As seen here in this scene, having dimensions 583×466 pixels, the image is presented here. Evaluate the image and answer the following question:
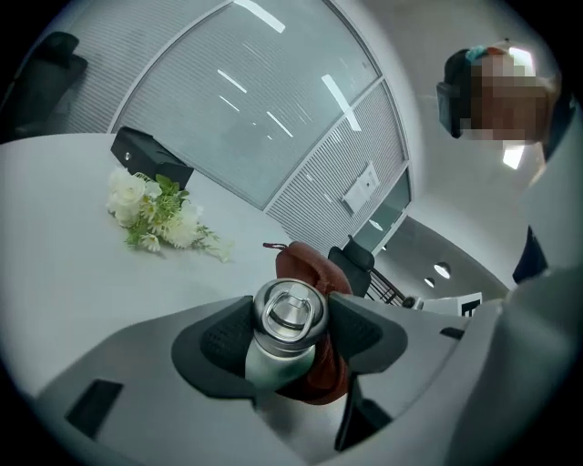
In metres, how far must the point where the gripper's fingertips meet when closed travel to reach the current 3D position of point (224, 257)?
0.213

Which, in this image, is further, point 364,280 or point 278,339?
point 364,280

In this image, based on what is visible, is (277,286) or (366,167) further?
(366,167)

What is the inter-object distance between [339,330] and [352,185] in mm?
1305

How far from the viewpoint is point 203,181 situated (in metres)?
0.574

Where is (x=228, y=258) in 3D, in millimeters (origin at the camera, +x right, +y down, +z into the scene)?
(-131, 61, 274)

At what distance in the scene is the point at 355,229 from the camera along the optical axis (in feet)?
5.000

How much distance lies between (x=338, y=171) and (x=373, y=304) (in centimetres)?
114.8

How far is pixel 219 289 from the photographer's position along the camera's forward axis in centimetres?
19.7

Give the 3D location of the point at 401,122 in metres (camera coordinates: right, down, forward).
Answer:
(1.167, -1.137, 0.981)

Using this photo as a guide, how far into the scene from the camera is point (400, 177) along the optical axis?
1459 mm

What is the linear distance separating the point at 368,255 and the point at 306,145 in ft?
2.942

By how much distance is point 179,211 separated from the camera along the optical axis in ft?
0.627

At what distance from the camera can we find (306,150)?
33.30 inches

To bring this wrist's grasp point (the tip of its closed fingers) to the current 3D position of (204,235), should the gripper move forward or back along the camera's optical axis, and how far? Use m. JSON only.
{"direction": "forward", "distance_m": 0.127}

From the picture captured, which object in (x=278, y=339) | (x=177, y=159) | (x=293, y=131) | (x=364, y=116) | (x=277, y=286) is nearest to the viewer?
(x=278, y=339)

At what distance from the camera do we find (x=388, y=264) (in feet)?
9.250

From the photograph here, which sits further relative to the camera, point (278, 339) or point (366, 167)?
point (366, 167)

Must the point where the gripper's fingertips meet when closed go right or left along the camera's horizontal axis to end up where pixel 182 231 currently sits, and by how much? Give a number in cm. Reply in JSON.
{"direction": "left", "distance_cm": 18.1}

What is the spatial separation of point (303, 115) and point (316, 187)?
0.511 metres

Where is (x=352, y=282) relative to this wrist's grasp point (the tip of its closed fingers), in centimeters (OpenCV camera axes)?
(42.5, 31.4, 77.1)

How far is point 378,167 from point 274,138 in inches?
43.33

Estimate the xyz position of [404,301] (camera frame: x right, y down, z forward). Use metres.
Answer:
(0.142, 0.089, 0.130)

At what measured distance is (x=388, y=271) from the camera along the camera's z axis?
2.770 meters

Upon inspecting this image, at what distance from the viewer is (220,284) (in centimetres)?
20.8

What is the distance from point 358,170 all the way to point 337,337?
133.1 cm

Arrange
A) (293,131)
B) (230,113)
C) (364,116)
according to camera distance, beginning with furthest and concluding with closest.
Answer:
1. (364,116)
2. (293,131)
3. (230,113)
